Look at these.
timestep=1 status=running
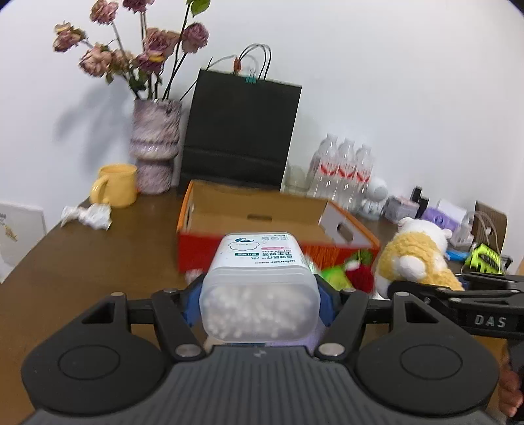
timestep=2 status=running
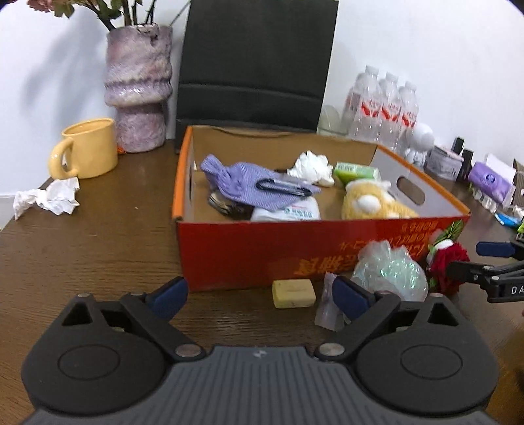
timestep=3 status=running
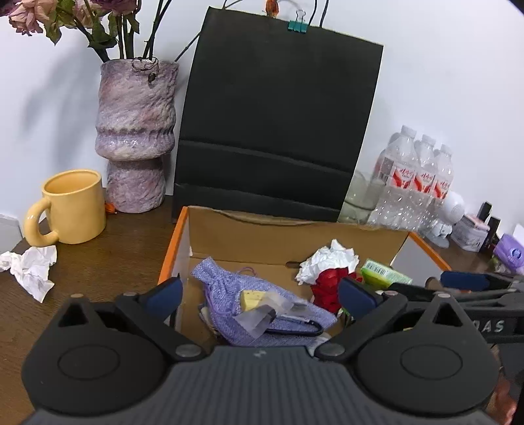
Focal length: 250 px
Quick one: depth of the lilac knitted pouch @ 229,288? 21.0 centimetres
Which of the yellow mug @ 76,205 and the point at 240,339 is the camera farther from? The yellow mug @ 76,205
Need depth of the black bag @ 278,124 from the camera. 30.9 centimetres
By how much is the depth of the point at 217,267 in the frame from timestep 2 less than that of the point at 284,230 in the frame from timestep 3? 12.3 centimetres
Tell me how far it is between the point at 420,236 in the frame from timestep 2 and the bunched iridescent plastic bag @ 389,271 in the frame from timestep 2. 9.0 centimetres
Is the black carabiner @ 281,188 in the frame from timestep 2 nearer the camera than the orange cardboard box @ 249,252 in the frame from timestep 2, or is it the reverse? The orange cardboard box
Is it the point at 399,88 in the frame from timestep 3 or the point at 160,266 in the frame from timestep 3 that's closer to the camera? The point at 160,266 in the frame from timestep 3
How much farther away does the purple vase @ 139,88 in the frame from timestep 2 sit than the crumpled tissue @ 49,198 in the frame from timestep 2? 9.9 centimetres
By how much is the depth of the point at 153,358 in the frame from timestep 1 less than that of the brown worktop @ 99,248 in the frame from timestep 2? 15.2 centimetres
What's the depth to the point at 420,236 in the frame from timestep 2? 20.6 centimetres
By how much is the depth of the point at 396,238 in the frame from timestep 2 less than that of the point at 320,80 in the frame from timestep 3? 8.5 centimetres
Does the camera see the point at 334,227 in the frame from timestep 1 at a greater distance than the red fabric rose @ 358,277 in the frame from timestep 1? Yes
